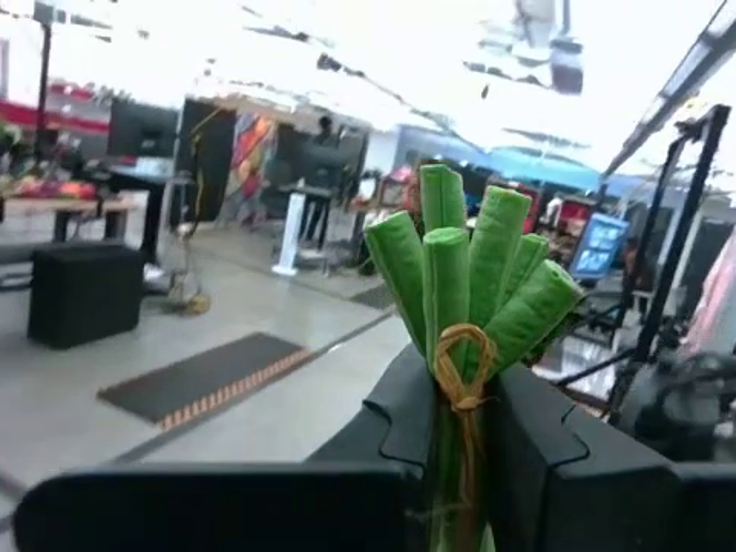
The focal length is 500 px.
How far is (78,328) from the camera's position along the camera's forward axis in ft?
10.709

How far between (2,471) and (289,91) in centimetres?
495.2

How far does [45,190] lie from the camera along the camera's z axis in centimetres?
341.6

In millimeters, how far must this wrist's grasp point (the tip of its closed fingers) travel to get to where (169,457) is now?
2585

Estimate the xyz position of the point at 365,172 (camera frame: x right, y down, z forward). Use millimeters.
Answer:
(-10, -1265, 6121)

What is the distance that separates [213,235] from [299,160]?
5.398ft

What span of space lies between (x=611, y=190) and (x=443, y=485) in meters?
5.648

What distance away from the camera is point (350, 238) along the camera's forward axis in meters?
6.533

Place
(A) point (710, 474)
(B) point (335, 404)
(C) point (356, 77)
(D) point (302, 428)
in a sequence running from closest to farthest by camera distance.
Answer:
(A) point (710, 474), (D) point (302, 428), (B) point (335, 404), (C) point (356, 77)

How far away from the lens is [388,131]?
591.4cm

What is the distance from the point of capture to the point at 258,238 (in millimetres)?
7202

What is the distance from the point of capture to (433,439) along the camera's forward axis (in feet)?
0.220

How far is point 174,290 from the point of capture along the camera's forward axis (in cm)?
433.4

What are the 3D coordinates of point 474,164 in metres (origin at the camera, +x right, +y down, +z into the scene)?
(1.228, -1.271, 5.596)

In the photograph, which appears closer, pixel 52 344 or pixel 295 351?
pixel 52 344

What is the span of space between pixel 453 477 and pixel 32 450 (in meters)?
2.733

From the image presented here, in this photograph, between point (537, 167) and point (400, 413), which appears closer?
point (400, 413)

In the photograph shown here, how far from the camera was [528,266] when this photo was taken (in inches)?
3.77

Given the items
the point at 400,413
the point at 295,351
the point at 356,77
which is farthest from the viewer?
the point at 356,77

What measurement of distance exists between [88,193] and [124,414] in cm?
177.7

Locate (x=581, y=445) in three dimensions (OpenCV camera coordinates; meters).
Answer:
(0.027, 0.021, 0.060)

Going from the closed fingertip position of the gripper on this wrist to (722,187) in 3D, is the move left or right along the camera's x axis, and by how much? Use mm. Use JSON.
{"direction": "right", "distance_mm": 3560}

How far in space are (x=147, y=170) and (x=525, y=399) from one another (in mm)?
4774

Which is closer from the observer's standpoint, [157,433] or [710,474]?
[710,474]

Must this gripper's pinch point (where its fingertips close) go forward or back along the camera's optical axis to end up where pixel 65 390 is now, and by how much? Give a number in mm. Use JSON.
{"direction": "forward", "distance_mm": 2677}

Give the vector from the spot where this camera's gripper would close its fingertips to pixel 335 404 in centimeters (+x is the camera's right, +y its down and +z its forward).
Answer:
(-21.8, 78.2, 303.4)

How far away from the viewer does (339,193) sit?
20.297 feet
